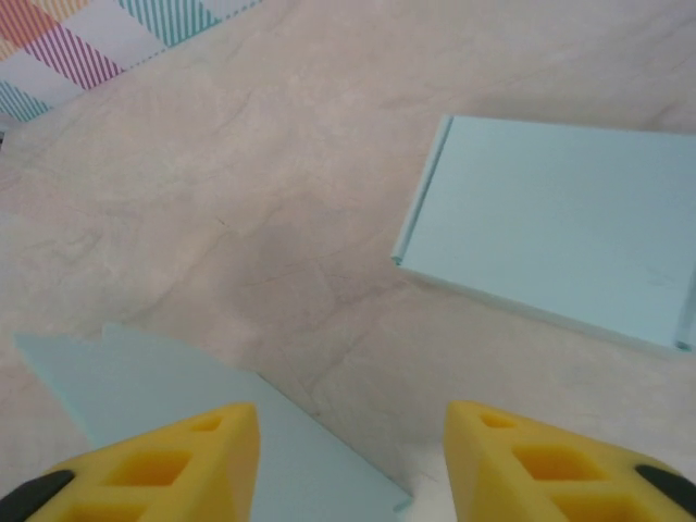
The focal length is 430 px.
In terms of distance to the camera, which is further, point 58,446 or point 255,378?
point 58,446

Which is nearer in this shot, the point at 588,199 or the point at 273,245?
the point at 588,199

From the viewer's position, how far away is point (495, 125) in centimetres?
25.3

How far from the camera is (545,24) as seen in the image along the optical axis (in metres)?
0.30

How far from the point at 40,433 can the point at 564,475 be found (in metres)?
0.55

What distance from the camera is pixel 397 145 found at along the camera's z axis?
333mm

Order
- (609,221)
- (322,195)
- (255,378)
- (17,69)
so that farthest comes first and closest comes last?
1. (17,69)
2. (322,195)
3. (255,378)
4. (609,221)

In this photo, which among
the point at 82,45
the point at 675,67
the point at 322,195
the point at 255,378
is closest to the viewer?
the point at 675,67

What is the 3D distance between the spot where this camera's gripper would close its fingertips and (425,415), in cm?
19.5

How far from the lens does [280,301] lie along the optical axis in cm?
34.9

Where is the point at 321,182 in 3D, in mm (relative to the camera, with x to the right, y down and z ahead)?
(-18, -67, 359)

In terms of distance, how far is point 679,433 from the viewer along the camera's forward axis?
8.28 inches

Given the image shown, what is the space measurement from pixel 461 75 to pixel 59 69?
56.4cm

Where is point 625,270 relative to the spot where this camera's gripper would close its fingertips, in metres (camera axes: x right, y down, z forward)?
(0.134, -0.031, 0.109)

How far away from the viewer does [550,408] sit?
0.784ft

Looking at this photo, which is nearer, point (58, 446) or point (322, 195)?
point (322, 195)

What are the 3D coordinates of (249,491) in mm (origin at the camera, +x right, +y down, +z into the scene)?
(-19, 47, 87)

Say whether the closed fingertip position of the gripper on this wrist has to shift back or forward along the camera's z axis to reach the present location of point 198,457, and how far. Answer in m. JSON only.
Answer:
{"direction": "back", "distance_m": 0.026}

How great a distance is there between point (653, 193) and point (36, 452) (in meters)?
0.59

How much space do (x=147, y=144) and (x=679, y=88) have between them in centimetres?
49.6

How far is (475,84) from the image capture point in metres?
0.31

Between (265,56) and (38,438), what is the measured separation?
47.3 centimetres

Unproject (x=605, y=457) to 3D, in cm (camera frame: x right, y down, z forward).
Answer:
(4.0, 3.0, 6.5)

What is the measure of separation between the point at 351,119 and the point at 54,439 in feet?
1.45

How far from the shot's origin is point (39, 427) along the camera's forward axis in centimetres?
46.0

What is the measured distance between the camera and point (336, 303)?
0.32 meters

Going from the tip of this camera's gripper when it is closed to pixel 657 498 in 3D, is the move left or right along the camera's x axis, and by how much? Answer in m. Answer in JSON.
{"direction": "right", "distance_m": 0.039}
